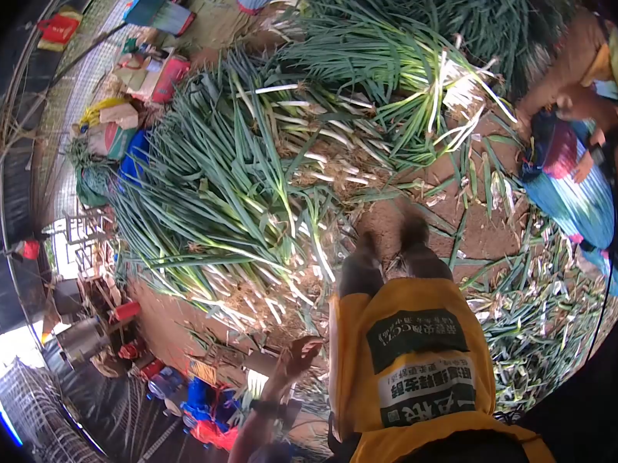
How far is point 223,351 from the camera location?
5.391 feet

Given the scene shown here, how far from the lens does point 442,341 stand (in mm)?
384

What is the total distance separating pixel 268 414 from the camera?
0.345 m

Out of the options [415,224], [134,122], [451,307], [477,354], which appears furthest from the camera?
[134,122]

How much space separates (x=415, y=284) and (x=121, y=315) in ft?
8.945

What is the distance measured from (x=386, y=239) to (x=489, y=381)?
914 mm

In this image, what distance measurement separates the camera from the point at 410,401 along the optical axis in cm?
29.1

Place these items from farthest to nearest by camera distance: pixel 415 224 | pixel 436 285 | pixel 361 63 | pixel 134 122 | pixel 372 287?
pixel 134 122
pixel 415 224
pixel 361 63
pixel 372 287
pixel 436 285

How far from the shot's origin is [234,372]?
5.616 feet

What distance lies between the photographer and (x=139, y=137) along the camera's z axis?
1.384 meters

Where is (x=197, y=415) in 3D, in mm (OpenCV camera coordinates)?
(-976, 1573, 1414)

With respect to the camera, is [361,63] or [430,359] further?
[361,63]

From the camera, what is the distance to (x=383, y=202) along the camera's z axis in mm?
1144

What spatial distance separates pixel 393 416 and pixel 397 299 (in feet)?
1.043

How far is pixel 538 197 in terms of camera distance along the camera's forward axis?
2.454 feet

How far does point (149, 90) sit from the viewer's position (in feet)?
3.803

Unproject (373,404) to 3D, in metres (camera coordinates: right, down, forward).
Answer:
(0.109, 0.304, 0.324)

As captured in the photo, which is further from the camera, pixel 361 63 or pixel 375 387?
pixel 361 63

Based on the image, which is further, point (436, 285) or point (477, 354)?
point (436, 285)

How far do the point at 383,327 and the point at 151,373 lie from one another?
2572 millimetres

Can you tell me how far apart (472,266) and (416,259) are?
49.2cm

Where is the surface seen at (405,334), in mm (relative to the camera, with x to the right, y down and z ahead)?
(195, 211, 425)

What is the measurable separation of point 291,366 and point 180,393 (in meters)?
2.374
